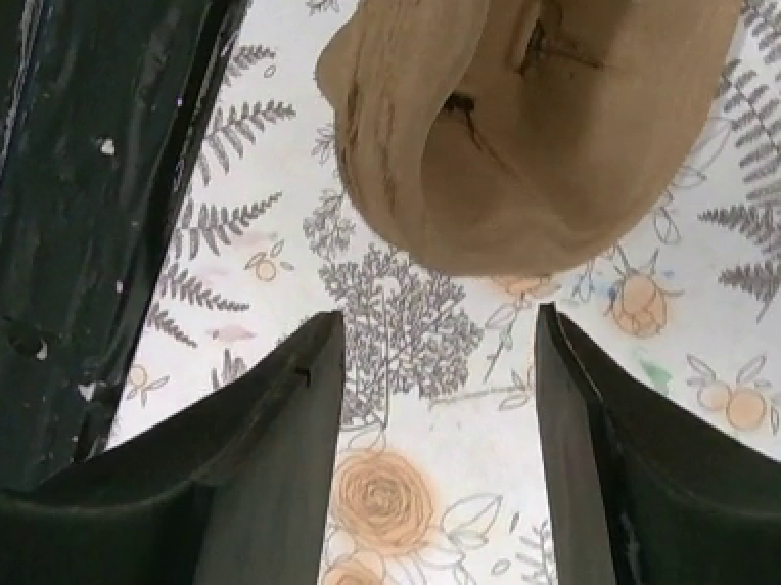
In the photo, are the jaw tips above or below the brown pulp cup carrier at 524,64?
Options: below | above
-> below
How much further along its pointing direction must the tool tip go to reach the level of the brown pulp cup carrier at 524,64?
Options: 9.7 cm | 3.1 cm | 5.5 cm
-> 9.7 cm
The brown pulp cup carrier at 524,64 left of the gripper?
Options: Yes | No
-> No
